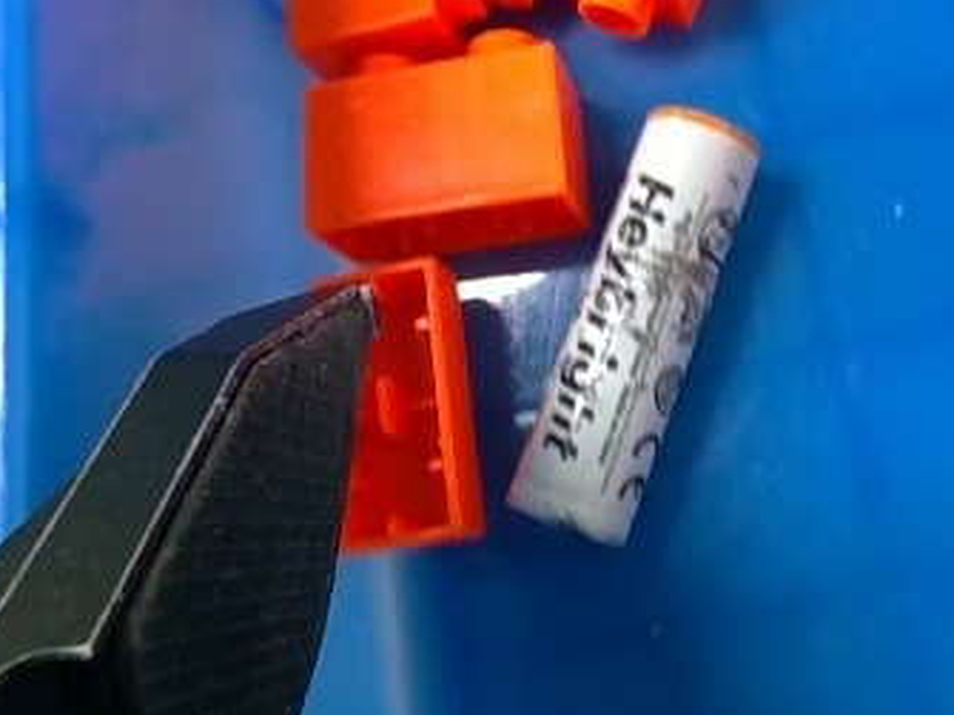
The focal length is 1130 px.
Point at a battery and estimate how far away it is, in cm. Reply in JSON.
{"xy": [610, 397], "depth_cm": 12.3}
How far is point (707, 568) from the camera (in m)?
0.125
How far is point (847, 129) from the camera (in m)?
0.136
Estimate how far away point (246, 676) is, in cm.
7.1
